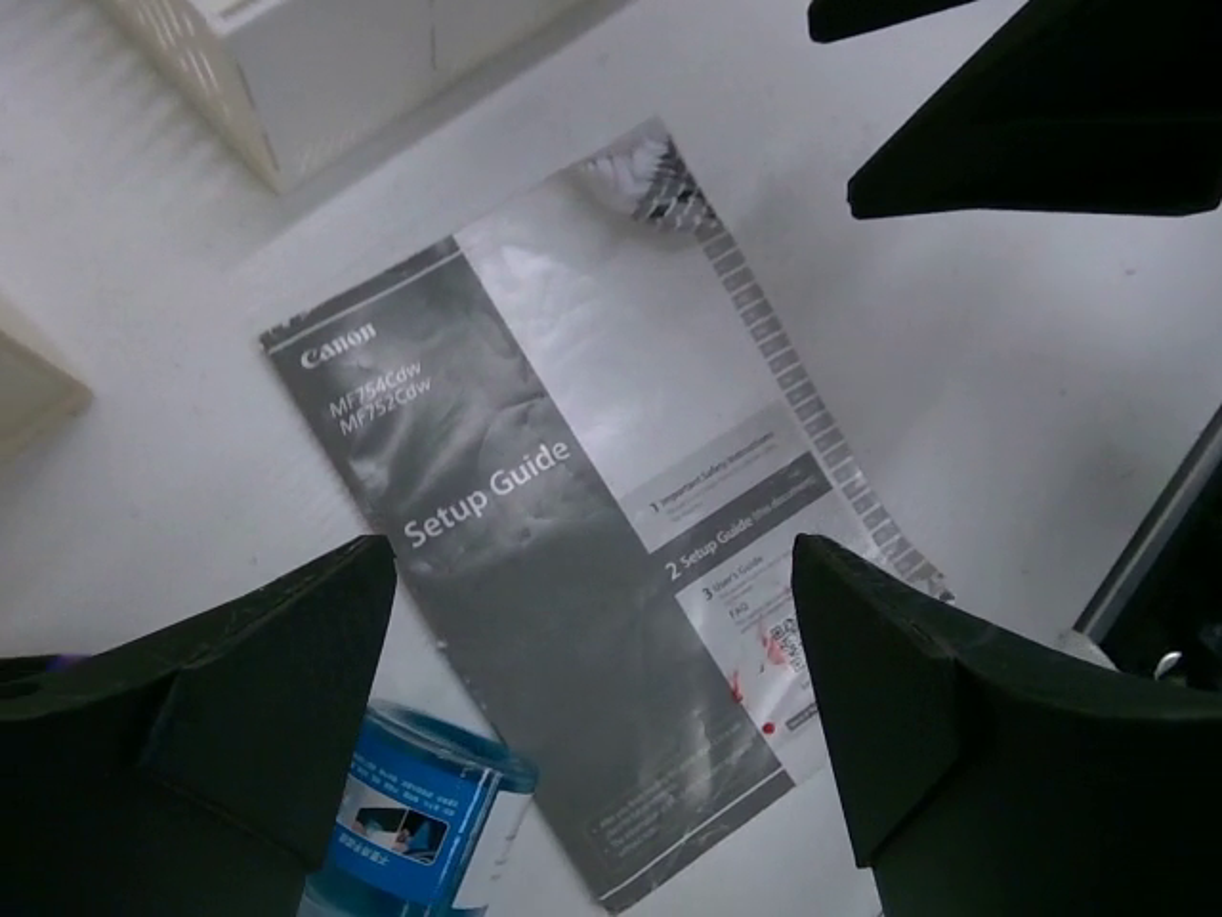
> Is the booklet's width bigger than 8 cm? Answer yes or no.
yes
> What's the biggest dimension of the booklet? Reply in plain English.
The true length of the booklet, not its pixel size, is 26.7 cm.
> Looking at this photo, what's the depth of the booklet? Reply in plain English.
Relative to the camera, the booklet sits at a depth of 31.4 cm.
